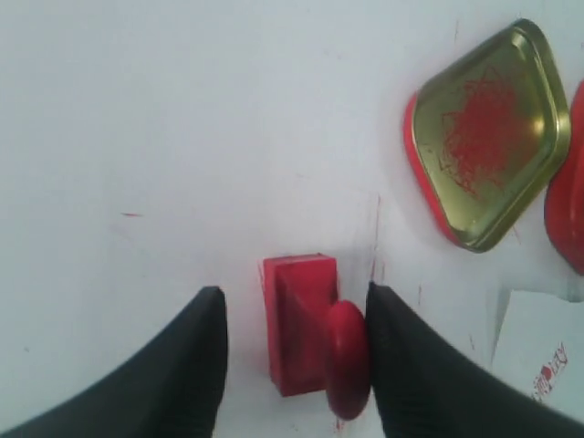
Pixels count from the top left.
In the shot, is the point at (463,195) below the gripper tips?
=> No
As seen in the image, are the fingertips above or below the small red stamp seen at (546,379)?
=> Above
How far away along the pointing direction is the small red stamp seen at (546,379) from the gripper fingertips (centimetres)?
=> ~10.2 cm
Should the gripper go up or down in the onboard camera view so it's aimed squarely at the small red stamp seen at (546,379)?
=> Down
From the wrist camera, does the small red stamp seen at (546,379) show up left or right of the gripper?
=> Right
